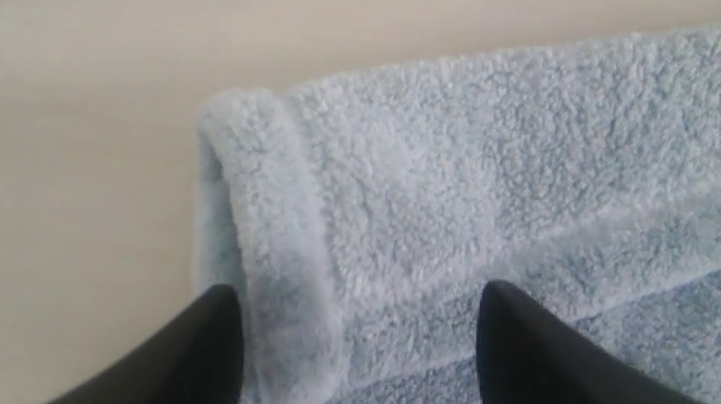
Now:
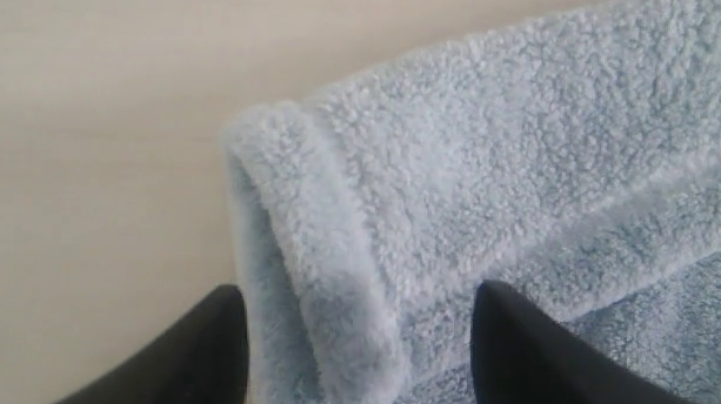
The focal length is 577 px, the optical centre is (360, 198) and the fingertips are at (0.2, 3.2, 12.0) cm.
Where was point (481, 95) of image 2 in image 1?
[446, 114]
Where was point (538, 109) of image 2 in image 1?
[498, 135]
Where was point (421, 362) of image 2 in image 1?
[361, 365]
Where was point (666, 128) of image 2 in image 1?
[618, 167]
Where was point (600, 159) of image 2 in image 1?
[553, 189]
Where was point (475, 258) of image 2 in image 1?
[428, 269]
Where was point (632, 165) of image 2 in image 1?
[582, 198]
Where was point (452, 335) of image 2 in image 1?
[395, 341]
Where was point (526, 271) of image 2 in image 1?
[473, 287]
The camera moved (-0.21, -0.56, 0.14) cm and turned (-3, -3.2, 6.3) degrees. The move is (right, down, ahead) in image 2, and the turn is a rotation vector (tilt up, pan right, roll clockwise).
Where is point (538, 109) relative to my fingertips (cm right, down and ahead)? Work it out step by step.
In image 1: (498, 135)
Lens distortion: small, but the shift is too small to rely on once the turn is undone
Depth ≈ 14.9 cm
Right of the camera = (x - centre x) * depth / focal length = (538 - 360) * 14.9 / 577 = 4.6 cm
Down from the camera = (y - centre y) * depth / focal length = (109 - 198) * 14.9 / 577 = -2.3 cm
Offset = (right, down, depth) - fingertips = (4.6, -2.3, 14.9) - (0.2, 3.2, 12.0) = (4.4, -5.5, 2.9) cm
Between the fingers? no
